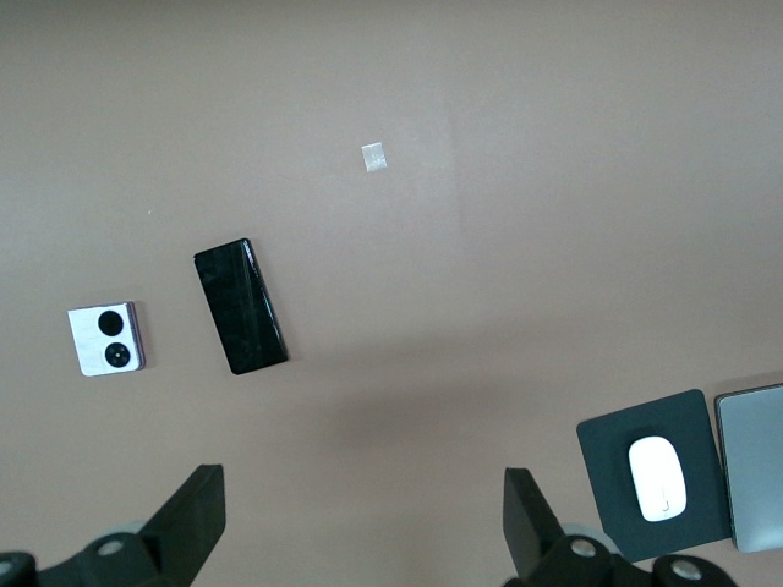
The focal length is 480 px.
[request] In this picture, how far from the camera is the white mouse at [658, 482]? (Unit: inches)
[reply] About 22.7 inches from the camera.
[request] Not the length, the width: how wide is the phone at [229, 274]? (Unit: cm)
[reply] 7.2 centimeters, roughly.
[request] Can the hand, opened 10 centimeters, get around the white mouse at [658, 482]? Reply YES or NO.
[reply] YES.
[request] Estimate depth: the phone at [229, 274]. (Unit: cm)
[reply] I'd estimate 56.8 centimeters.
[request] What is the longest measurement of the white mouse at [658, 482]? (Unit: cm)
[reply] I'd guess 10.8 centimeters.
